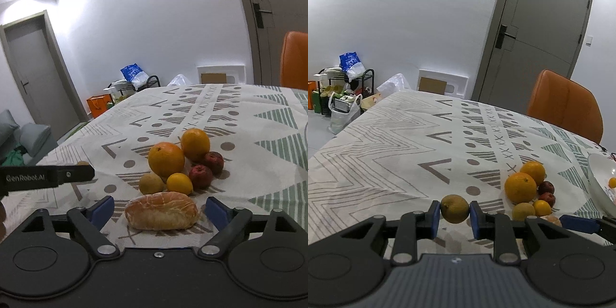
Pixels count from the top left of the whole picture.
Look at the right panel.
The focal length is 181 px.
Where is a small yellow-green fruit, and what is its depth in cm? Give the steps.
Location: (454, 208)
Opposite edges: (454, 194), (454, 223)
Size in the image = 223 - 194 = 29 px
Physical size ≈ 2.4 cm
Distance = focal length * physical size / size in the image = 181 * 2.4 / 29 = 15.0 cm
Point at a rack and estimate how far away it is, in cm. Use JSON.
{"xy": [356, 78], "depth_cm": 138.4}
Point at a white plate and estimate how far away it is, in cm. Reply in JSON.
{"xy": [600, 187], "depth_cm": 23.3}
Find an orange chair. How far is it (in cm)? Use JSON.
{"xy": [565, 104], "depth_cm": 70.1}
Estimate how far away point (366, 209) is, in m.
0.170
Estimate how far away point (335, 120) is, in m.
1.344
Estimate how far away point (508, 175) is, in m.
0.257
